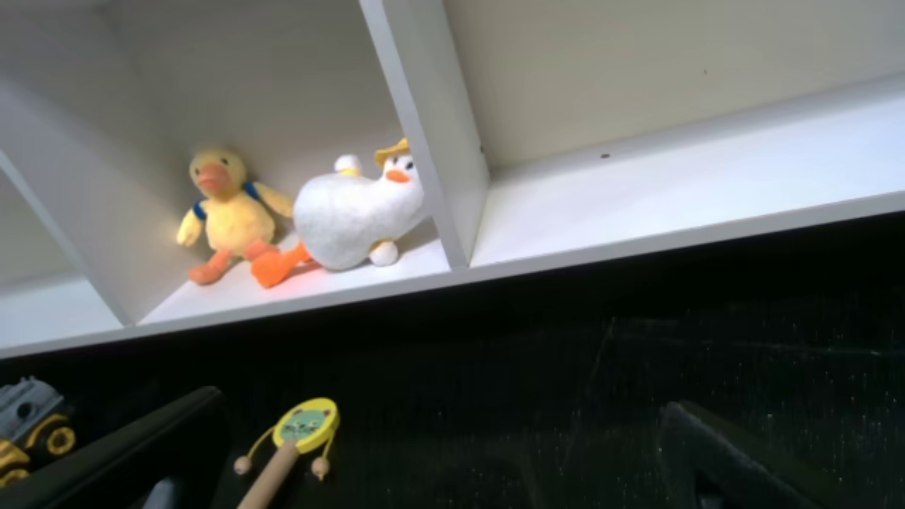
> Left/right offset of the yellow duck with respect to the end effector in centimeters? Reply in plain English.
Just about 21.1 cm left.
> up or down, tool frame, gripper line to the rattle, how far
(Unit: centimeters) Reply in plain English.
You need 19.9 cm down.
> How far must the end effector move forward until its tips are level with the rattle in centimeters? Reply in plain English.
16.8 cm from the fingertips.
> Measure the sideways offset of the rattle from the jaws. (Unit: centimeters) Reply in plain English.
From here, 11.0 cm left.
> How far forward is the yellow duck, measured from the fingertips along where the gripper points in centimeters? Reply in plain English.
About 33.5 cm along the axis.
